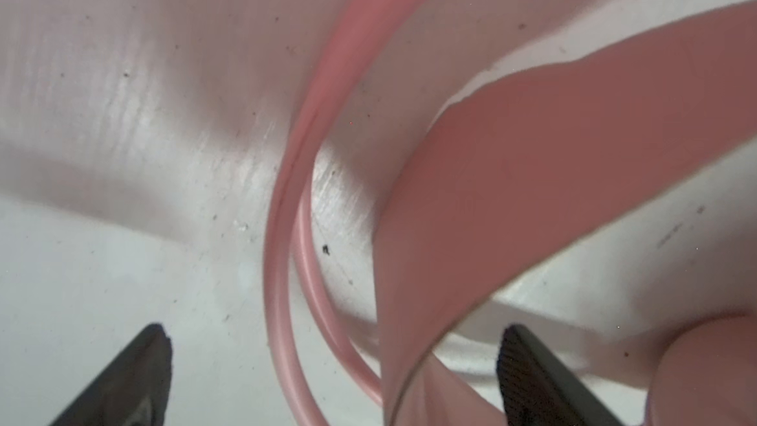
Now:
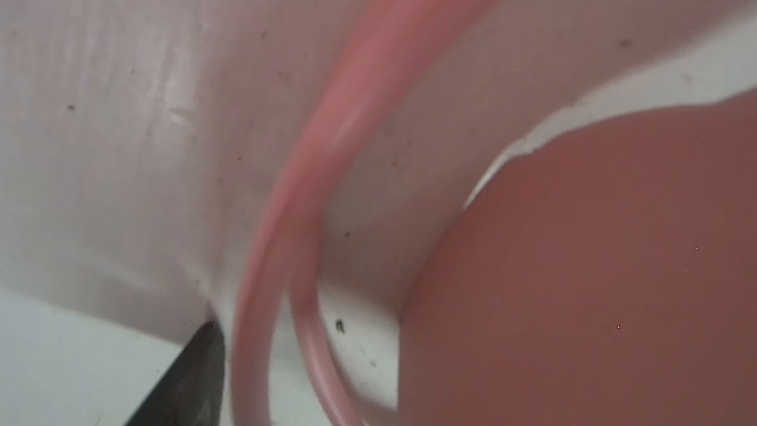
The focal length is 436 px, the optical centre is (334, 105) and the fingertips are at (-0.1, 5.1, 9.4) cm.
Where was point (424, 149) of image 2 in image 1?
[389, 103]
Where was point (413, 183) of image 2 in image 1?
[381, 128]
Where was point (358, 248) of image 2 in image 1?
[342, 180]
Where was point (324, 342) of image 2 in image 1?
[314, 263]
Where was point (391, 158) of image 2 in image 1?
[365, 111]
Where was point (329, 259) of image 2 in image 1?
[320, 191]
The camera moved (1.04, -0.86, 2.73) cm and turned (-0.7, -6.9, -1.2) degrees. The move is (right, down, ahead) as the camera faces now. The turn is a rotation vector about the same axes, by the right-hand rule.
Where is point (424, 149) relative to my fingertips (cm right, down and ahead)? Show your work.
In image 1: (389, 103)
Lens distortion: small
With the camera's turn undone = (389, 103) rotated by (0.7, 6.9, 1.2) degrees = (444, 99)
Parallax in y = 99 − 149 = -50 px
Pixels from centre = 99 − 105 = -6 px
Depth = (focal length × move down − pixels from centre × move ahead) / parallax = (436 × (-0.86) − (-6) × 2.73) / (-50) = (-374.96 − (-16.38)) / (-50) = -358.58 / (-50) = 7.2 cm
Right of the camera = (x − centre x) × depth / focal length = (424 − 334) × 7.2 / 436 = 1.5 cm
Down from the camera = (y − centre y) × depth / focal length = (149 − 105) × 7.2 / 436 = 0.7 cm
Offset = (right, down, depth) − fingertips = (1.5, 0.7, 7.2) − (-0.1, 5.1, 9.4) = (1.6, -4.4, -2.2) cm
Is that point where the fingertips would close? no
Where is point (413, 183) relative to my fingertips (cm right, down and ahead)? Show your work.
In image 1: (381, 128)
Lens distortion: small
With the camera's turn undone = (381, 128) rotated by (0.7, 6.9, 1.2) degrees = (435, 125)
Parallax in y = 125 − 183 = -58 px
Pixels from centre = 125 − 105 = 20 px
Depth = (focal length × move down − pixels from centre × move ahead) / parallax = (436 × (-0.86) − 20 × 2.73) / (-58) = (-374.96 − 54.6) / (-58) = -429.56 / (-58) = 7.4 cm
Right of the camera = (x − centre x) × depth / focal length = (413 − 334) × 7.4 / 436 = 1.3 cm
Down from the camera = (y − centre y) × depth / focal length = (183 − 105) × 7.4 / 436 = 1.3 cm
Offset = (right, down, depth) − fingertips = (1.3, 1.3, 7.4) − (-0.1, 5.1, 9.4) = (1.4, -3.8, -2.0) cm
Is that point where the fingertips would close? no
